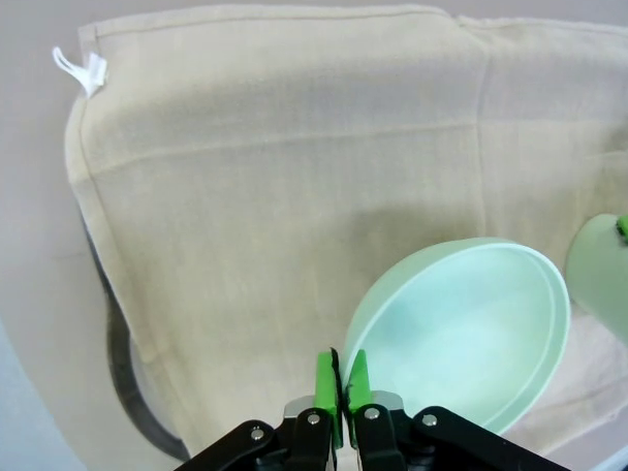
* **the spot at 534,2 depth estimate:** 18.1 centimeters
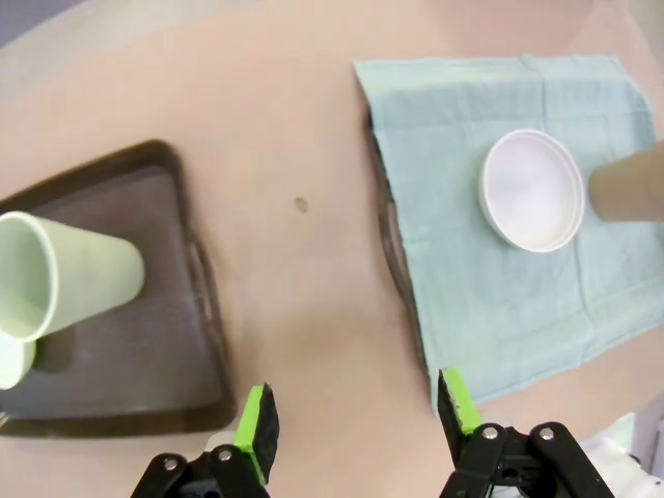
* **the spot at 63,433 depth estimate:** 30.2 centimeters
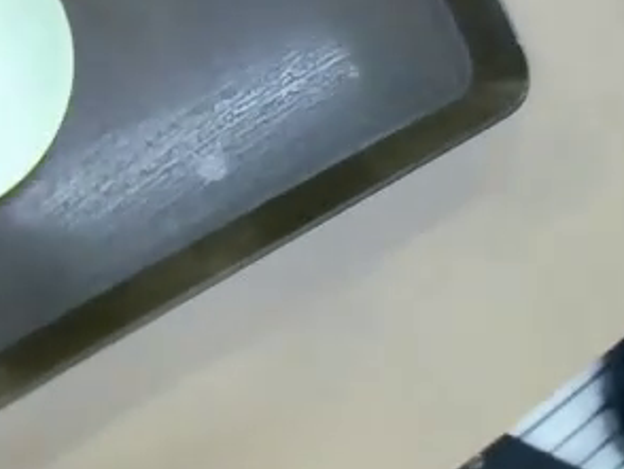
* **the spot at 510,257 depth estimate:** 46.9 centimeters
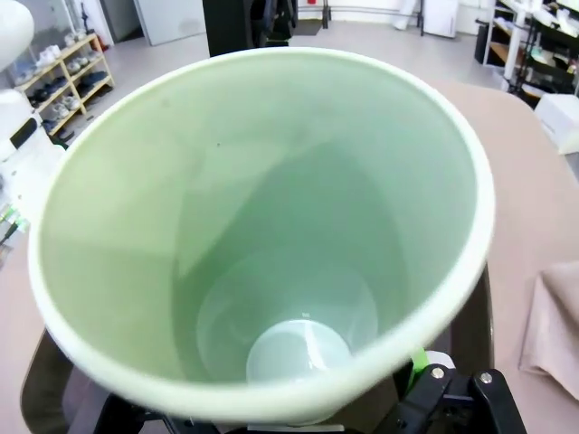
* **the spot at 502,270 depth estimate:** 20.7 centimeters
